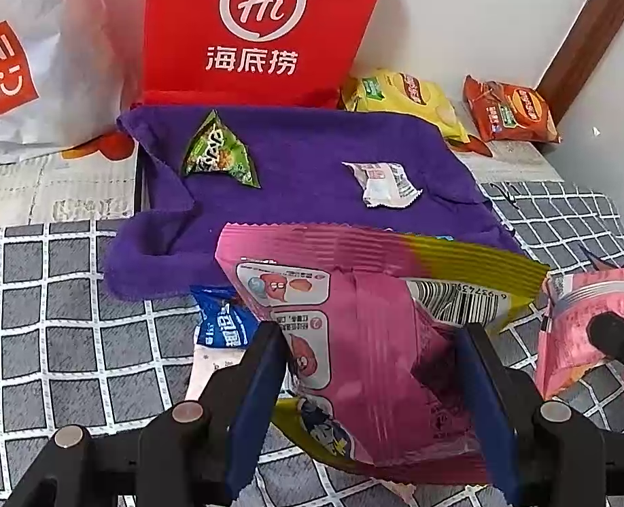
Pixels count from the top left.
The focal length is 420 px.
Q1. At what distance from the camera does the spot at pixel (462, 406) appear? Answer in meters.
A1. Depth: 0.104 m.

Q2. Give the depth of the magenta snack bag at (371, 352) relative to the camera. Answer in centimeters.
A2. That's 10.5 cm.

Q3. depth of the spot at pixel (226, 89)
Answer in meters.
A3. Approximately 0.415 m.

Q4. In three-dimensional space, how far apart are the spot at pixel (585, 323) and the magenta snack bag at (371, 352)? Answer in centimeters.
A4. Approximately 14.0 cm.

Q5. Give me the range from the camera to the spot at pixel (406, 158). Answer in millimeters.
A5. It's about 472 mm away.

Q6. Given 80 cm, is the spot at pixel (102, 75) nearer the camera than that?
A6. Yes.

